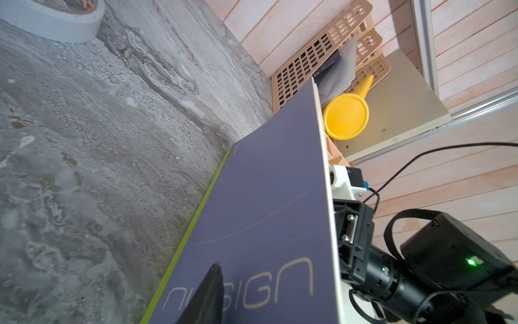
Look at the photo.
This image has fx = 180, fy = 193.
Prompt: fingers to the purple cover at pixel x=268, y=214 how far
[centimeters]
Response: Around 2.9 centimeters.

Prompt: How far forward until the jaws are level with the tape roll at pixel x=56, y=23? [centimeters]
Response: Around 12.1 centimeters.

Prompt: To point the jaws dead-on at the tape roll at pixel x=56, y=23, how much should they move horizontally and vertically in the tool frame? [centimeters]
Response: 16.3 centimeters left, 11.9 centimeters up.

